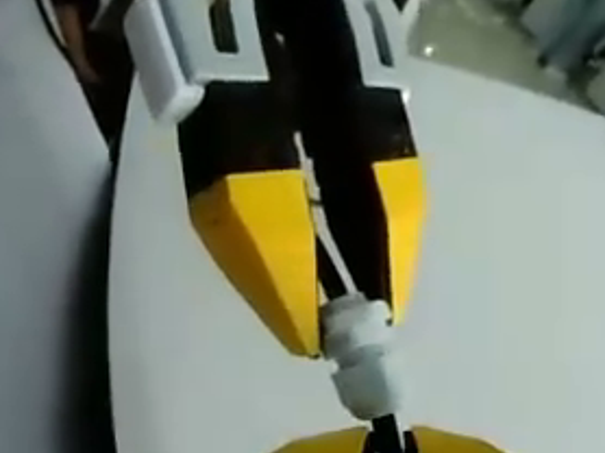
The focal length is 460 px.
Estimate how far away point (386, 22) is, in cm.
14.3
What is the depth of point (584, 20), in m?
3.174
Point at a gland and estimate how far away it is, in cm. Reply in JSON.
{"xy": [360, 349], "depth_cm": 10.9}
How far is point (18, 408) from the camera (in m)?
0.179
